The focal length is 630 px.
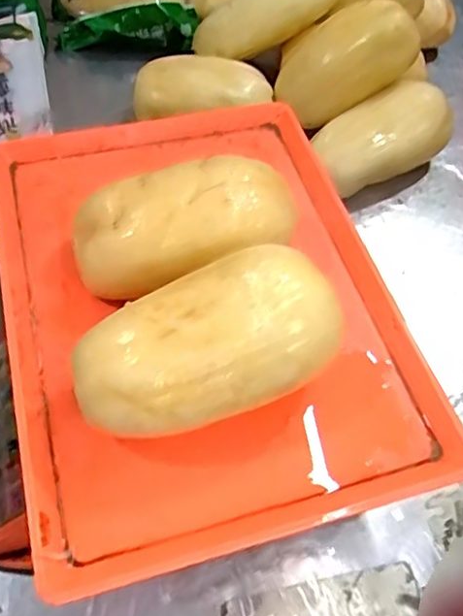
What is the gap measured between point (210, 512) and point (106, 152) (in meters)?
0.263

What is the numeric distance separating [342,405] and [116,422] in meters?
0.134

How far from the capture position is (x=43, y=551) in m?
0.317

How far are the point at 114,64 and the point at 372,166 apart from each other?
12.72 inches

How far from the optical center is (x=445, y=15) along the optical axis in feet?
2.359

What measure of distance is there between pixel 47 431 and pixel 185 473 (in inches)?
3.09

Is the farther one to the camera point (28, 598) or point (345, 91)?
point (345, 91)

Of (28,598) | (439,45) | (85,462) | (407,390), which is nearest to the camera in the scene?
(85,462)

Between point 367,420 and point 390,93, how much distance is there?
0.369 m

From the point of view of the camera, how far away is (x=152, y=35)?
688 millimetres

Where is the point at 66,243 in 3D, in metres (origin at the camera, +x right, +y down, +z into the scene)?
(-0.110, -0.043, 0.412)

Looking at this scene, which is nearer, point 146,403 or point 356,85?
point 146,403

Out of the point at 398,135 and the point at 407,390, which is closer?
the point at 407,390

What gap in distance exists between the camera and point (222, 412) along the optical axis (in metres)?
0.318

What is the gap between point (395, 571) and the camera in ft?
1.508

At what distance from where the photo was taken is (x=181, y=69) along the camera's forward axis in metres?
0.603

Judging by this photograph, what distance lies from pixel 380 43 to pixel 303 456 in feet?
1.332

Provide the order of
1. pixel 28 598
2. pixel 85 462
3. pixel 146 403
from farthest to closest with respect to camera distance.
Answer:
pixel 28 598 → pixel 85 462 → pixel 146 403

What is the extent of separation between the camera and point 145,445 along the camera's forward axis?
0.356 meters

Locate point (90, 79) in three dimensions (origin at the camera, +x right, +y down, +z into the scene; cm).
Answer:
(-16.1, -26.2, 68.3)

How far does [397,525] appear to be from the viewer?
472 millimetres

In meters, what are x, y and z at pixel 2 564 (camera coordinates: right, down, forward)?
(-0.143, 0.157, 0.414)

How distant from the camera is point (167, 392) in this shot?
1.006 ft
